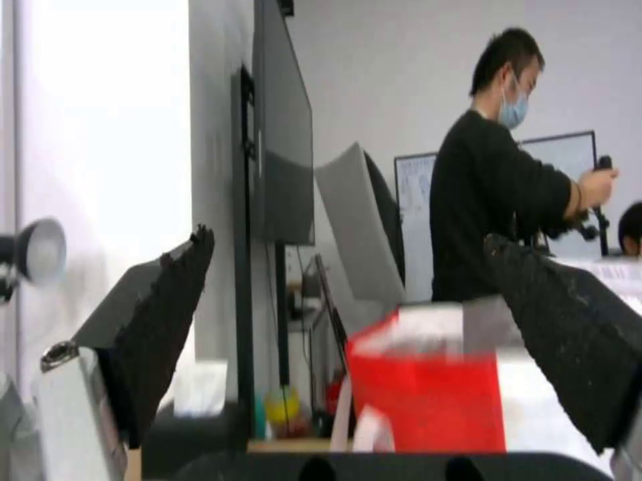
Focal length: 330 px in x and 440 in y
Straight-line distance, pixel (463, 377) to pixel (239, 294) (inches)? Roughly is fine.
It's about 33 inches.
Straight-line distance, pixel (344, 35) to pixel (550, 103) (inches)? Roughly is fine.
It's about 74 inches.
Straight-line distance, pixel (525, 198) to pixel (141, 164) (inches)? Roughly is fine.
It's about 47 inches.
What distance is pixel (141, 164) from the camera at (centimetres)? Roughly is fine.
I'd say 88 centimetres.
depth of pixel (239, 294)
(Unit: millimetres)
It's 967 millimetres away.
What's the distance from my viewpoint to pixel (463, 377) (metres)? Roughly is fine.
It's roughly 0.21 metres from the lens.
